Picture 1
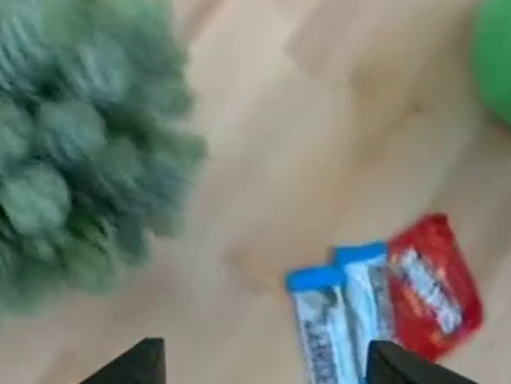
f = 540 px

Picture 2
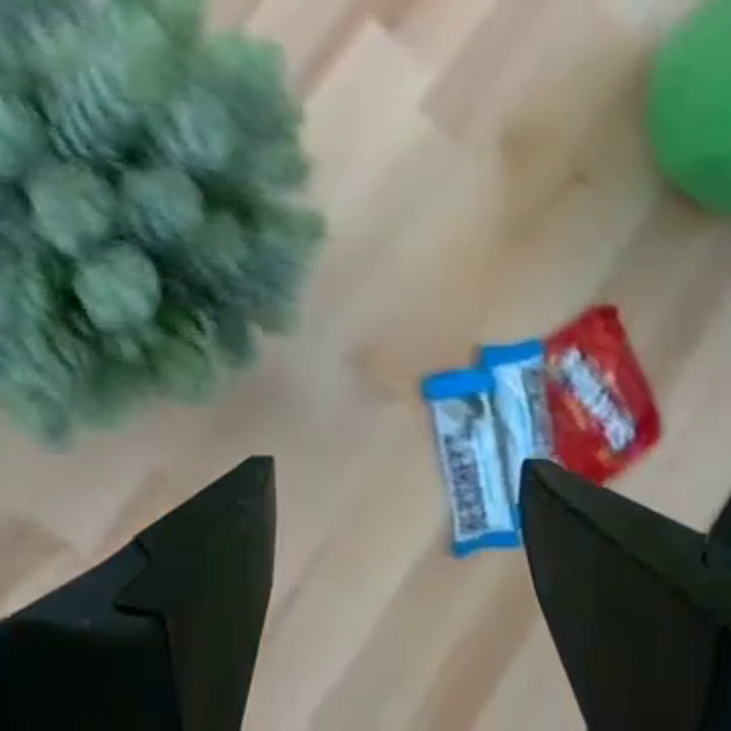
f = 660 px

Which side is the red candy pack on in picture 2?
Right.
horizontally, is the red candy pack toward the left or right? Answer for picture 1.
Right.
